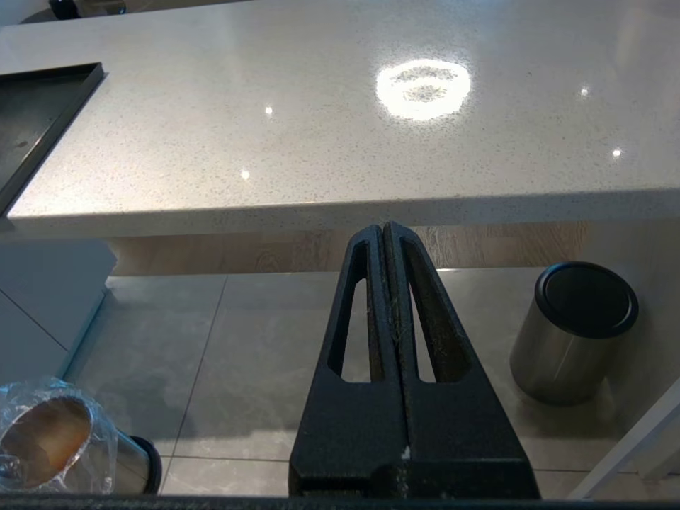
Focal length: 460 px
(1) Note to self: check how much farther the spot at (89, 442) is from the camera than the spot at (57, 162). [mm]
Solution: My estimate is 314 mm.
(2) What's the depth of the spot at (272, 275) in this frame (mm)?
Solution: Somewhere near 1463 mm.
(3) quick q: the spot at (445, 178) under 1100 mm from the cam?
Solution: Yes
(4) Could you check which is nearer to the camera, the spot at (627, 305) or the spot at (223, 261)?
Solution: Going with the spot at (627, 305).
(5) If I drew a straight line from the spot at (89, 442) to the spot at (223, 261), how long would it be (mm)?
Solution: Roughly 743 mm in a straight line.
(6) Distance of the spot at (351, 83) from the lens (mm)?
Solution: About 608 mm from the camera.
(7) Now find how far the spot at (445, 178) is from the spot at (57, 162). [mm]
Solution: Estimated: 474 mm.
